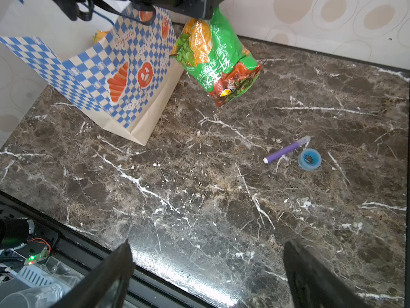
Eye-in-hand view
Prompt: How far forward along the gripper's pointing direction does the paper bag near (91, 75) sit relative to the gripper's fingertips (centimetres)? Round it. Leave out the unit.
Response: 23

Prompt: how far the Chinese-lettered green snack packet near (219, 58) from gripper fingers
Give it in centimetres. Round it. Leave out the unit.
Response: 24

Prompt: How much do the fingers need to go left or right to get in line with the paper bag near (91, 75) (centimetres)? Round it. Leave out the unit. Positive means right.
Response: -19

